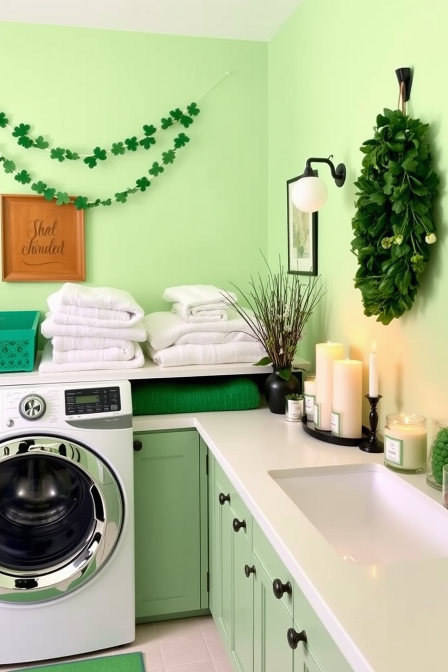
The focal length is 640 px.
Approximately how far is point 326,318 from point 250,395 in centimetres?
44

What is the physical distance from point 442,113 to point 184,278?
167 centimetres

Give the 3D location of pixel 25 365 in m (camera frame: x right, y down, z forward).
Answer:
(-0.76, 0.11, 2.44)

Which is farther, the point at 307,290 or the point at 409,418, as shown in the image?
the point at 307,290

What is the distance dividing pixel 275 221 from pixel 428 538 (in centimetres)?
189

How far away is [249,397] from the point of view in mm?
2551

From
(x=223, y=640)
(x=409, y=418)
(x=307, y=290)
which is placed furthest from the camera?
(x=307, y=290)

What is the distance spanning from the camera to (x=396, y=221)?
6.00ft

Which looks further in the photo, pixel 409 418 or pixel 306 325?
pixel 306 325

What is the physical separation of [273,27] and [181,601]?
8.39 ft

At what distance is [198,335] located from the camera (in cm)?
259

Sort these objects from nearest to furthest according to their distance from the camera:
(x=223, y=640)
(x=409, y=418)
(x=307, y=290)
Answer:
(x=409, y=418) < (x=223, y=640) < (x=307, y=290)

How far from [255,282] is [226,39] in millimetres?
1184

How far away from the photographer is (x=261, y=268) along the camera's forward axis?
3248mm

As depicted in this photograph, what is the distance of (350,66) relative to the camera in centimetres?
226

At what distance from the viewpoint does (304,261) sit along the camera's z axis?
2758mm

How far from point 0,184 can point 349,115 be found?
63.0 inches

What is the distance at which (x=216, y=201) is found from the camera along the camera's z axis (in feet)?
10.3

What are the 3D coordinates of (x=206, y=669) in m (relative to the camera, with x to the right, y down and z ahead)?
(-0.06, 1.21, 2.31)

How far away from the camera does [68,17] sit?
284 centimetres

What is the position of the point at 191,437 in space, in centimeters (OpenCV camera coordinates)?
(-13, 40, 250)

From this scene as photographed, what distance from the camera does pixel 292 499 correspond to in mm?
1867

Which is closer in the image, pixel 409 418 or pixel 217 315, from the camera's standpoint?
pixel 409 418
